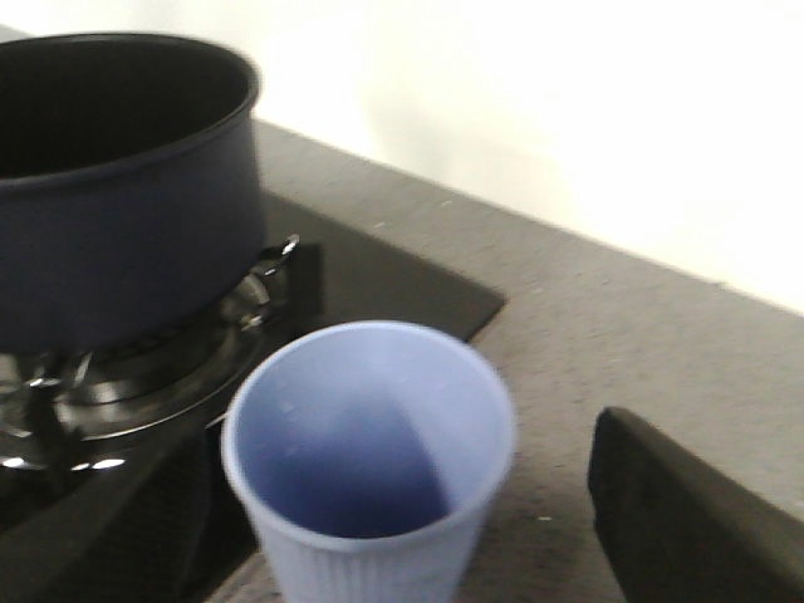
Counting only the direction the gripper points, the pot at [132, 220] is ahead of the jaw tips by 12.8 cm.
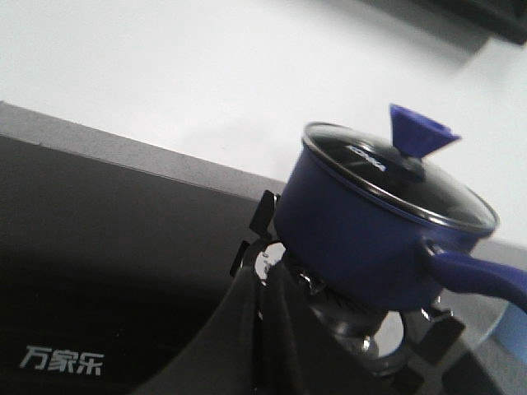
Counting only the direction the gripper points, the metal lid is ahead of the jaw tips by 17.2 cm.
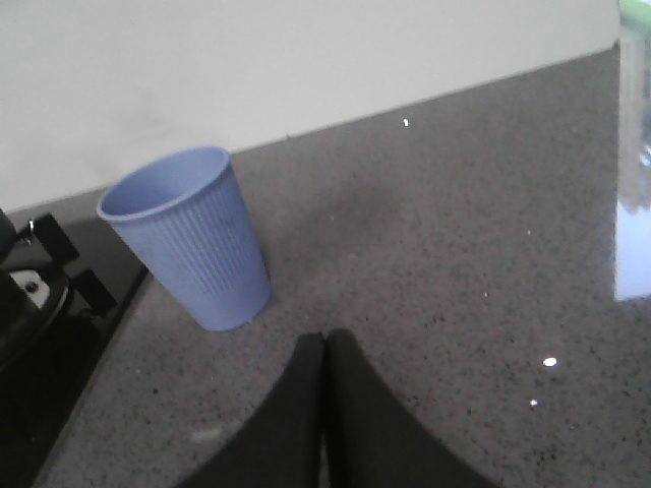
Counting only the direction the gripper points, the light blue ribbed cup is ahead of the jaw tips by 15.5 cm.
